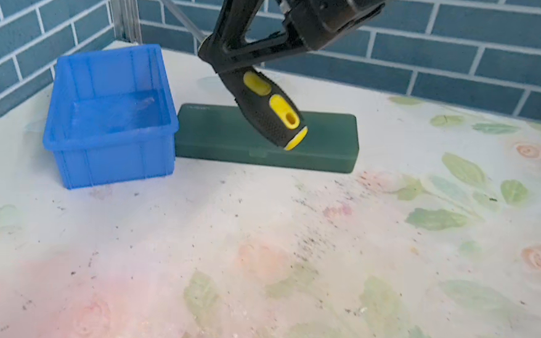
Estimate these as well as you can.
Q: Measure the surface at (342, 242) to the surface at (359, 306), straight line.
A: Approximately 2.3 in.
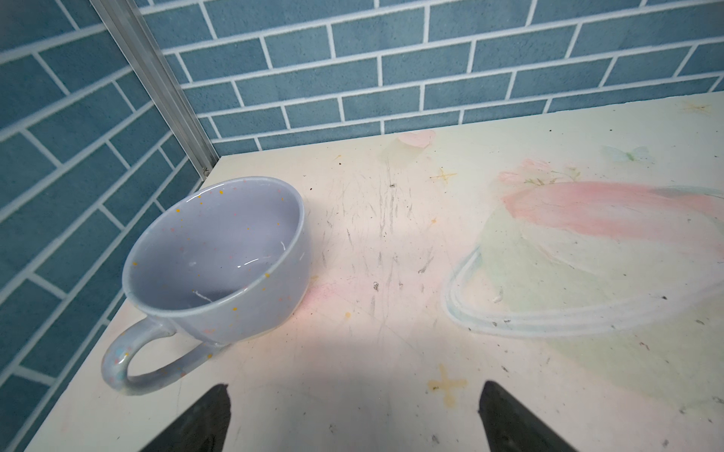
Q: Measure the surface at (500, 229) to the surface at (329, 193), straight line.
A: Approximately 7.4 in.
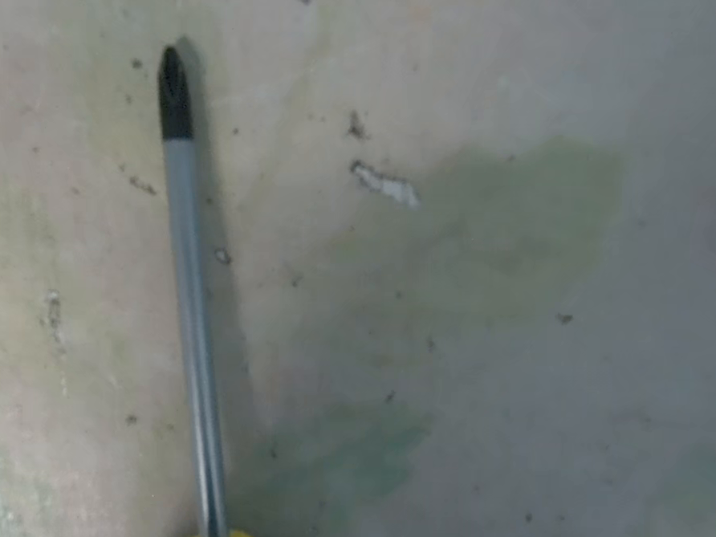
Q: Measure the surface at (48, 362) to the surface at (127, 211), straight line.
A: Approximately 1.1 in.
